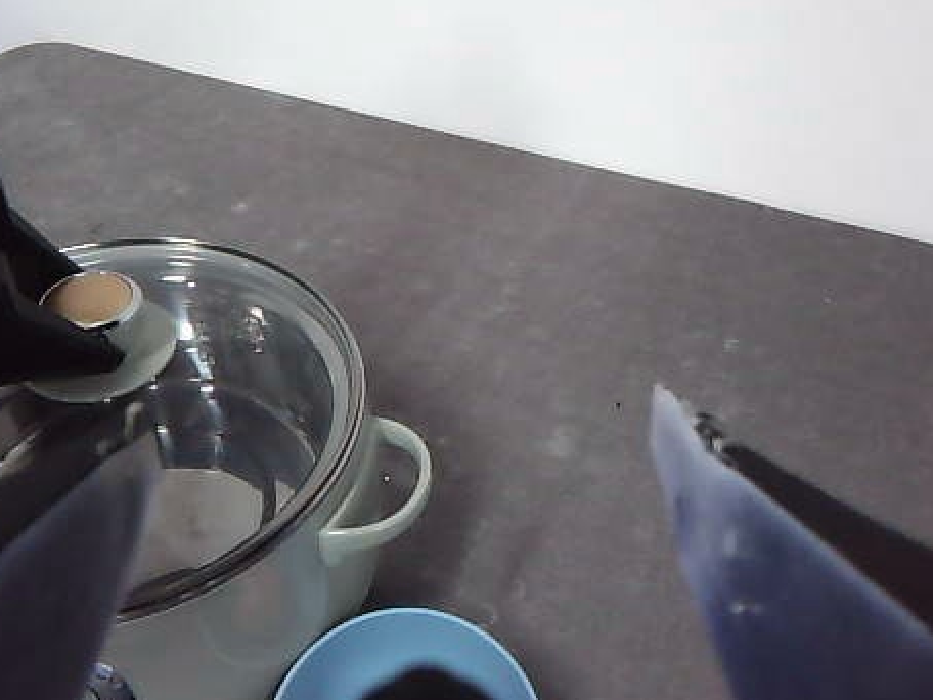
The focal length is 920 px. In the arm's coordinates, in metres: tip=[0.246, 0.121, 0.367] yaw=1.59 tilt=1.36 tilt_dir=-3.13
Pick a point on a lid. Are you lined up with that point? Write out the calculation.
Lid: at (256, 400)
Where the gripper would land if it went straight down: below the picture
Offset right in the picture: about -0.074 m
Offset up in the picture: about 0.290 m
Picture right, in the arm's axes = (cos(yaw), sin(yaw)) = (cos(1.59), sin(1.59)) = (-0.019, 1.000)
Picture up, in the arm's axes = (-sin(yaw), cos(yaw)) = (-1.000, -0.019)
Move = offset right * picture right + offset up * picture up = -0.074 * (-0.019, 1.000) + 0.290 * (-1.000, -0.019) = (-0.289, -0.080) m
New position = tip + move = (0.246, 0.121) + (-0.289, -0.080) = (-0.043, 0.041) m
Length of the move = sqrt((-0.289)^2 + (-0.080)^2) = 0.300 m
Lined up (within 0.02 m)? 0.300 >= 0.02, so no
